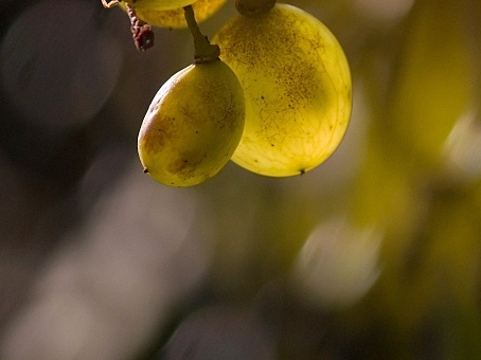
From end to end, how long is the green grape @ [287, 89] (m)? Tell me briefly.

I make the green grape @ [287, 89] about 0.018 metres.

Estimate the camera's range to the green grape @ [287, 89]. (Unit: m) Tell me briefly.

0.112 metres or so.

